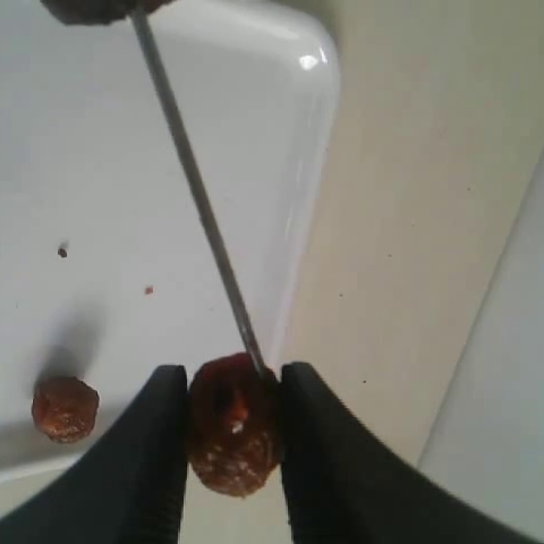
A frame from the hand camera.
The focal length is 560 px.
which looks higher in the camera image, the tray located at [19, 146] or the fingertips the tray located at [19, 146]
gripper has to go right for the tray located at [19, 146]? no
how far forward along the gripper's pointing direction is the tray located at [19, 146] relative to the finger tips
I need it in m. 0.089 metres
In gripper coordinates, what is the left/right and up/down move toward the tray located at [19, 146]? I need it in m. left by 0.071 metres; up by 0.040 metres
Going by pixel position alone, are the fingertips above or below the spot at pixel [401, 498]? above
